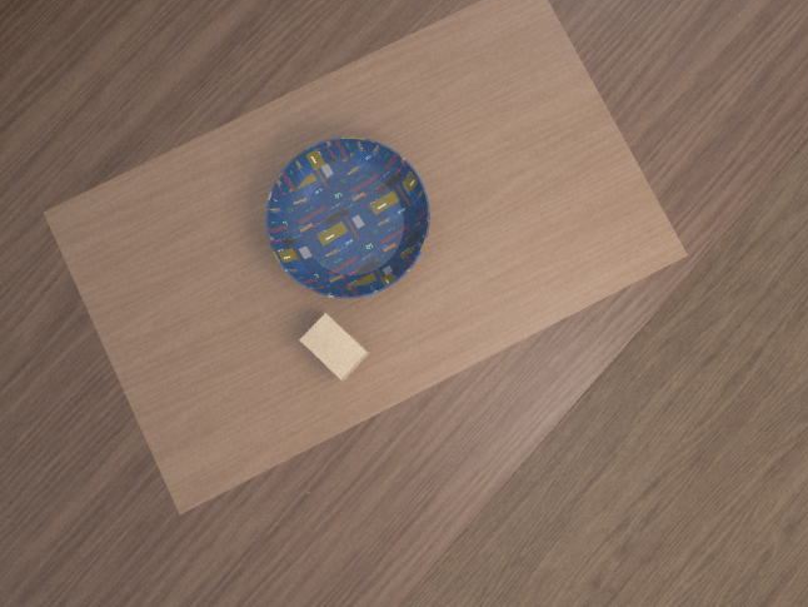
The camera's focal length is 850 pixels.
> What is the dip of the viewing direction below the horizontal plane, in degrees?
84°
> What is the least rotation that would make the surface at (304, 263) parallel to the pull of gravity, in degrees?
45°
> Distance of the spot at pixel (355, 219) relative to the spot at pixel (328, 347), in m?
0.150 metres
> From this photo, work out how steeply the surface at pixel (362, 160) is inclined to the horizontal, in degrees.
46°
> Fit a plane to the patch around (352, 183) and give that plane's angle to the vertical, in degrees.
90°
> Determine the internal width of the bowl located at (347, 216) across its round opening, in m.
0.173 metres
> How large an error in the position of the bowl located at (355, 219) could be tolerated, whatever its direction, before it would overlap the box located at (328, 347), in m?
0.018 metres
